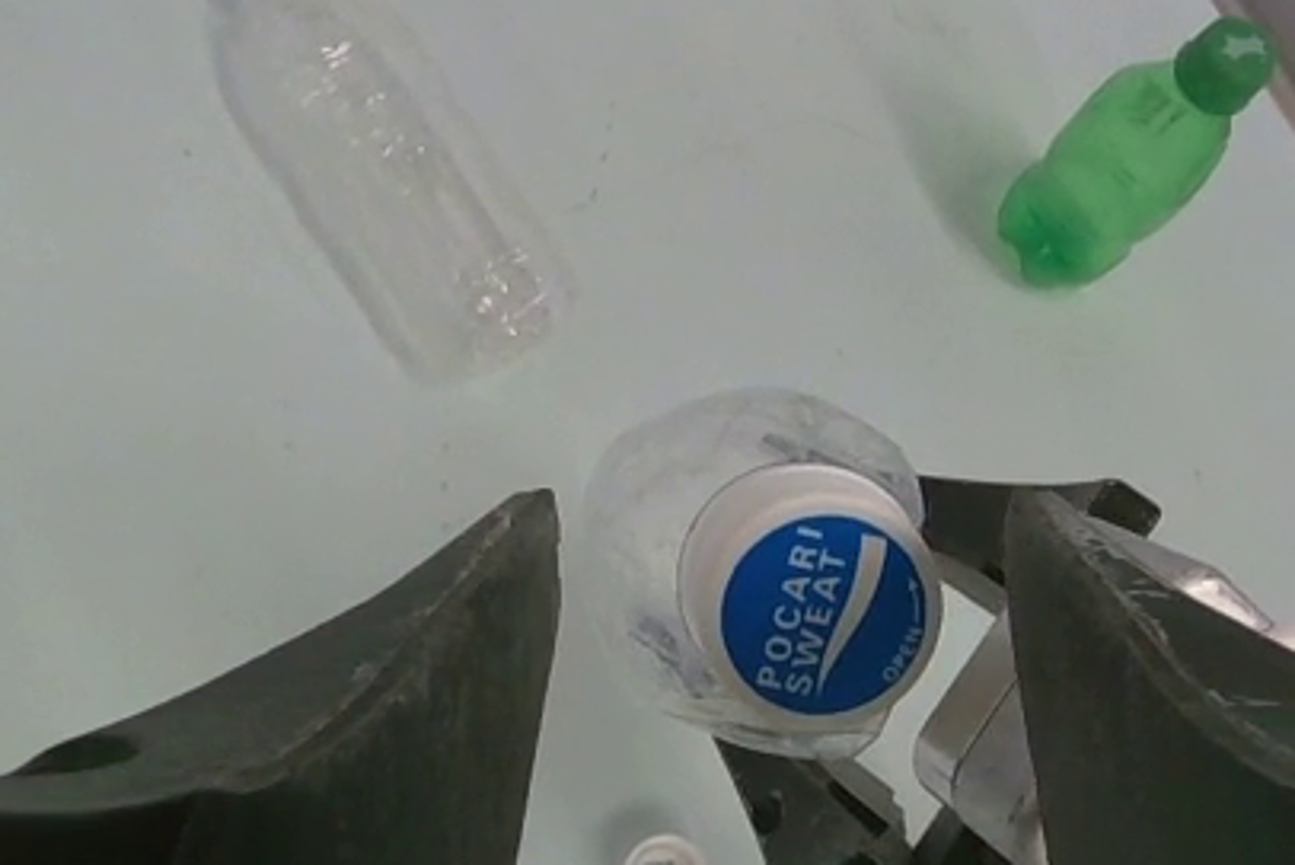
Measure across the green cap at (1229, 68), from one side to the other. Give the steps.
True span ≈ 3.0 cm
Edges: (1196, 35), (1254, 93)
Apparent span = √((1254 - 1196)² + (93 - 35)²) = 82 px
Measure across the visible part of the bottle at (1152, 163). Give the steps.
True span ≈ 5.8 cm
Edges: (1089, 101), (1189, 200)
Apparent span = √((1189 - 1089)² + (200 - 101)²) = 141 px
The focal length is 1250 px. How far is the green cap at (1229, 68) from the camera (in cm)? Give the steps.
Depth = focal length × true span / apparent span = 1250 × 3.0 / 82 = 45.7 cm
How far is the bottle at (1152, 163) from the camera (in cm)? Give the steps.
Depth = focal length × true span / apparent span = 1250 × 5.8 / 141 = 51.4 cm
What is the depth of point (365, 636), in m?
0.10
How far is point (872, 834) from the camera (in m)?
0.21
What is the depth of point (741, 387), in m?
0.53
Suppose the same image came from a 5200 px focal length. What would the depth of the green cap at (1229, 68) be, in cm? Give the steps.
Depth = focal length × true span / apparent span = 5200 × 3.0 / 82 = 190.2 cm
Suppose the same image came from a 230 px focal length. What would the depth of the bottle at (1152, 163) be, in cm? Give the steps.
Depth = focal length × true span / apparent span = 230 × 5.8 / 141 = 9.5 cm
